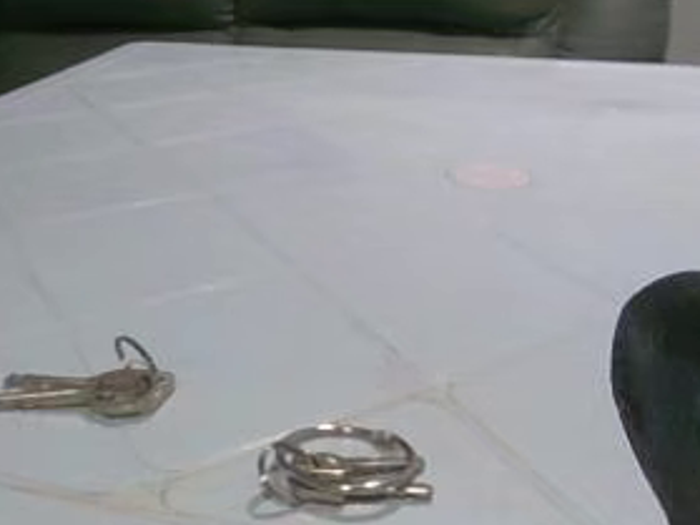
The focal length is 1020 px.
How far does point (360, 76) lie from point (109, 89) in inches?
8.46

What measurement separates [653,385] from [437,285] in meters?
0.326

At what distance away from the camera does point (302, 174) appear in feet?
1.899

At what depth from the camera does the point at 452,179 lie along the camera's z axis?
57.9cm

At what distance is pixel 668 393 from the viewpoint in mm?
98

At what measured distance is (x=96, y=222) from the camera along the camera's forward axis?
18.99 inches

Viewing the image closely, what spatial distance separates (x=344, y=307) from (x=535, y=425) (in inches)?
4.11

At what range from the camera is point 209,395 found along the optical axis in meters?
0.322

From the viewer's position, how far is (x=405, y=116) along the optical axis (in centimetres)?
73.5

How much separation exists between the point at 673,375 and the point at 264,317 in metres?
0.293

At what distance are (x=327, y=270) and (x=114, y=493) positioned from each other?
0.186 meters

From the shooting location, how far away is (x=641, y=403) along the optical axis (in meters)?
0.104

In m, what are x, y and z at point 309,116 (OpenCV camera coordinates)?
(-0.031, -0.104, 0.726)

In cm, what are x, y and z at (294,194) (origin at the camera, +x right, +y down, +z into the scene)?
(-3.1, -3.6, 54.1)

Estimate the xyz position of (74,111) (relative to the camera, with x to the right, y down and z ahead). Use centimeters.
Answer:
(-20.0, -10.9, 71.7)

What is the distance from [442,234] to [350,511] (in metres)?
0.235

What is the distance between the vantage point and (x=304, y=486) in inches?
10.98

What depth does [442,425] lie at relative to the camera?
31.5cm
